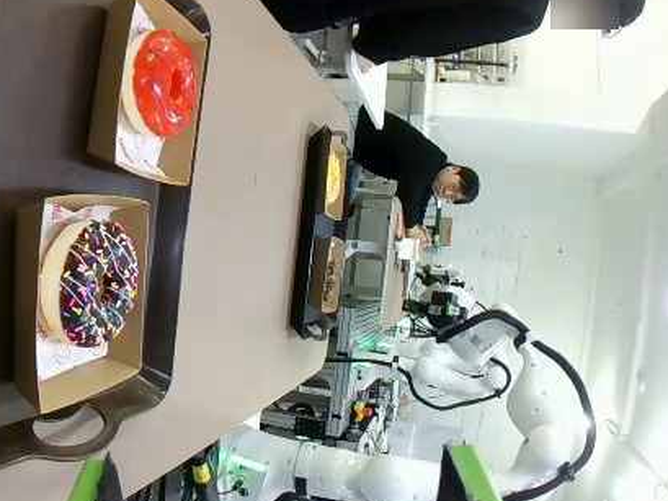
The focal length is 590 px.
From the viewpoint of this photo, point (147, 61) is 435 millimetres away.
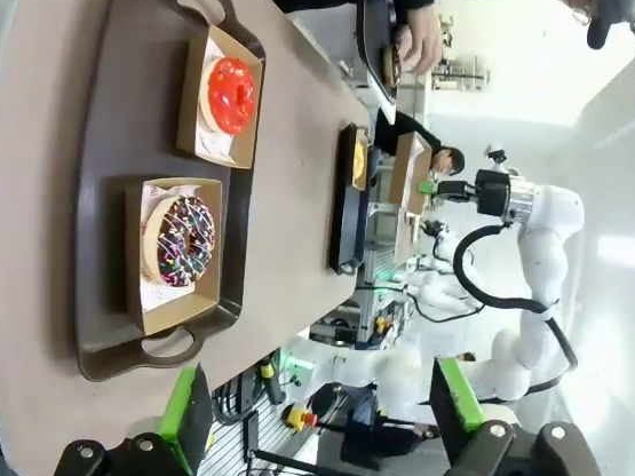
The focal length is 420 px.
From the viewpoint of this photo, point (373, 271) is 2869 millimetres away.
